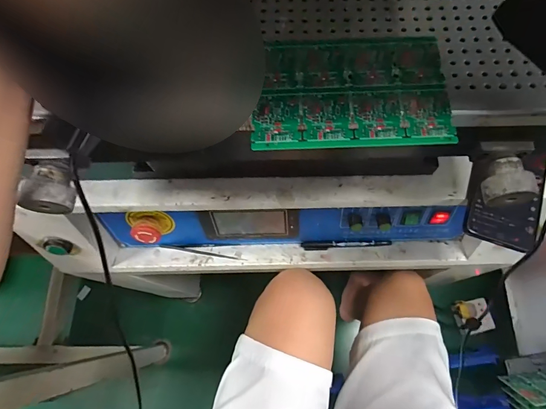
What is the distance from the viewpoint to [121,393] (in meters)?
0.943

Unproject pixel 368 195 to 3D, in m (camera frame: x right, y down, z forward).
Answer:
(0.114, -0.010, 0.401)

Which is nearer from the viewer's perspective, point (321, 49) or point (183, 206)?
point (321, 49)

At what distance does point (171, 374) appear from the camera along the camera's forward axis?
1002 millimetres

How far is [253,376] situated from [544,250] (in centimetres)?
80.5

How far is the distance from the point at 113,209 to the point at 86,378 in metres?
0.380

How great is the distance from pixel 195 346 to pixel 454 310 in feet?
2.542

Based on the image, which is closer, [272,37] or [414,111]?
[414,111]

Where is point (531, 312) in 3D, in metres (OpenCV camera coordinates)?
(0.684, 0.285, 0.862)

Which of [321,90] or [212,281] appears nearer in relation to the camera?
[321,90]

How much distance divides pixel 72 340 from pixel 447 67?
3.982 feet

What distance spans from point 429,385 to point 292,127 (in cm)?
43.7

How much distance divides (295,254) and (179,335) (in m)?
0.684

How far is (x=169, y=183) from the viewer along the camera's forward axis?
1.390 feet

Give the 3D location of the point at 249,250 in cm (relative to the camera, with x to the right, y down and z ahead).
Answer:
(-3.5, 7.2, 54.0)

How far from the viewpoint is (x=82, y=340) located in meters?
1.086

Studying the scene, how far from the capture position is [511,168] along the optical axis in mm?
237

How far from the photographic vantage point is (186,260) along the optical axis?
53.7 cm

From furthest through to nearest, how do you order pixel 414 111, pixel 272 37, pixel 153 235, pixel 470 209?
pixel 153 235 > pixel 470 209 > pixel 272 37 > pixel 414 111

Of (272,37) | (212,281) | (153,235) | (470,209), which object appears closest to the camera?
(272,37)

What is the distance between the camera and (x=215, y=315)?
1.052m

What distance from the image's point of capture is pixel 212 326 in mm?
1053

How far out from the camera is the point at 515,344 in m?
0.882
